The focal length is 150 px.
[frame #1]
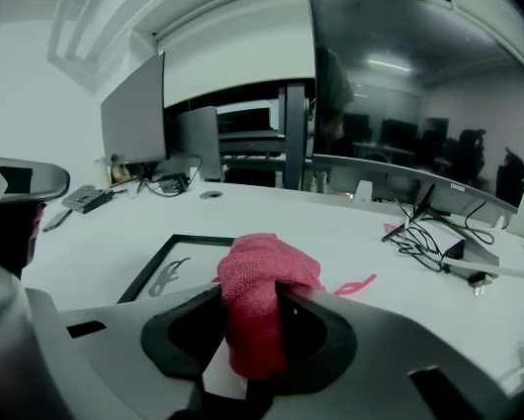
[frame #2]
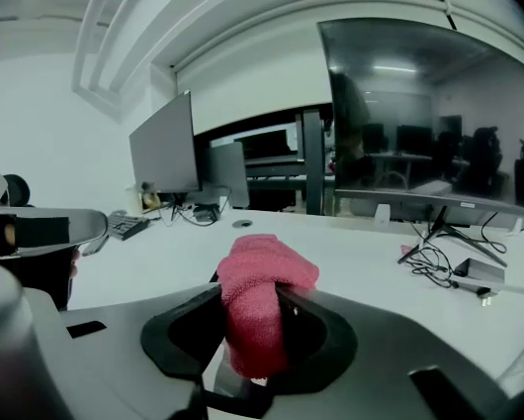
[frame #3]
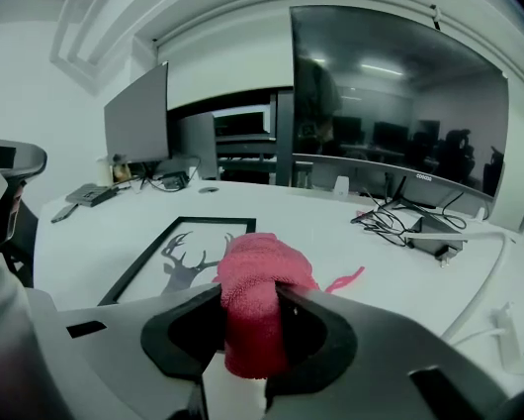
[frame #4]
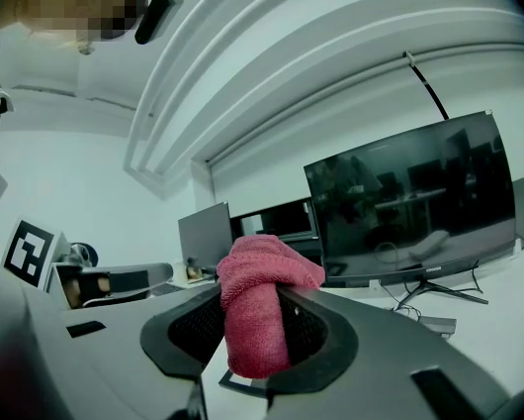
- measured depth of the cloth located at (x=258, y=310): 80 millimetres.
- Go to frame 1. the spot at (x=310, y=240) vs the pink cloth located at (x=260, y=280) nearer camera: The pink cloth located at (x=260, y=280).
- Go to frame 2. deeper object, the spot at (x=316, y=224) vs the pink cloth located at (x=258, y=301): The spot at (x=316, y=224).
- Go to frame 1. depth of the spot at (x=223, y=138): 781 millimetres.
